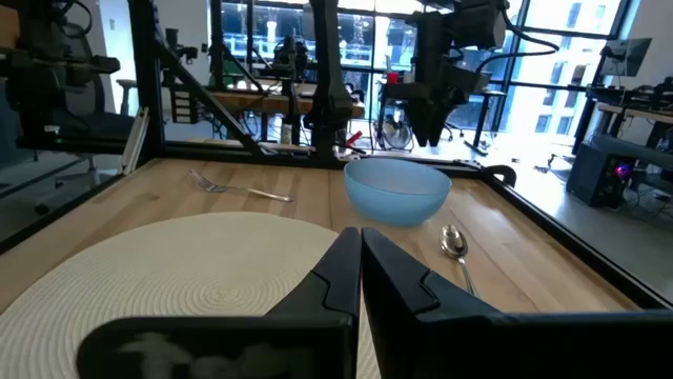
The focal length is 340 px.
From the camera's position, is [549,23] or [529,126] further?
[529,126]

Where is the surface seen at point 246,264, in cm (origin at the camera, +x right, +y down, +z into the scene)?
(-10.2, 9.0, 40.0)

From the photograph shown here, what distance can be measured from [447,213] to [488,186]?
20.4 cm

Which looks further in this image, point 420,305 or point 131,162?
point 131,162

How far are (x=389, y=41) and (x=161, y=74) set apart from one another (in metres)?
3.682

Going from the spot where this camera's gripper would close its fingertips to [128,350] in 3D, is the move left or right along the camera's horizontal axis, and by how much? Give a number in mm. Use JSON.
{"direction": "left", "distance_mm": 31}

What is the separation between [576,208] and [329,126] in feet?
10.051

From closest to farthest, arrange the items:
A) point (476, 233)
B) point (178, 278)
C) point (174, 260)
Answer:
point (178, 278), point (174, 260), point (476, 233)

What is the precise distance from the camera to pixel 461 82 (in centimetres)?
52.2

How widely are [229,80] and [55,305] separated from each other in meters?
2.035

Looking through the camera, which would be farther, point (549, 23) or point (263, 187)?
point (549, 23)

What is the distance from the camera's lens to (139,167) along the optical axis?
66.8 centimetres

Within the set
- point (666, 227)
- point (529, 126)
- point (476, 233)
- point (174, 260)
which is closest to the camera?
point (174, 260)

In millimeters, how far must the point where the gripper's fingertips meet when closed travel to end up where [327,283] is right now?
42

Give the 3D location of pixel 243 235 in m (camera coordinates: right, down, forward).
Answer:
(-0.122, 0.063, 0.461)

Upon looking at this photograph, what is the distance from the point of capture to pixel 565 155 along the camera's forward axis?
4041mm

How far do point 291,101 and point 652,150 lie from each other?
2964 mm

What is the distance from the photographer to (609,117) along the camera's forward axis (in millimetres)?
3386

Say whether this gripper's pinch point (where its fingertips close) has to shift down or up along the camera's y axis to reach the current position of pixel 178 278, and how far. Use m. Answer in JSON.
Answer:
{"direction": "down", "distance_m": 0.078}

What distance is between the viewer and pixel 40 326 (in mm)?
289

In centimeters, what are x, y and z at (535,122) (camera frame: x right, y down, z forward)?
(264.8, -85.8, 447.2)

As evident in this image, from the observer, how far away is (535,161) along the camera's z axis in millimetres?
3974

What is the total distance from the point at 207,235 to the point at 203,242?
0.061 ft

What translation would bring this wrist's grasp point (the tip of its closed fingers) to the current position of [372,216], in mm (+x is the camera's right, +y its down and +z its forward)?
(49, 25, 423)

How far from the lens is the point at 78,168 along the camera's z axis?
2.830m

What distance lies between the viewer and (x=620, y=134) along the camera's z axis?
11.219 ft

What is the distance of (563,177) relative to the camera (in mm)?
3675
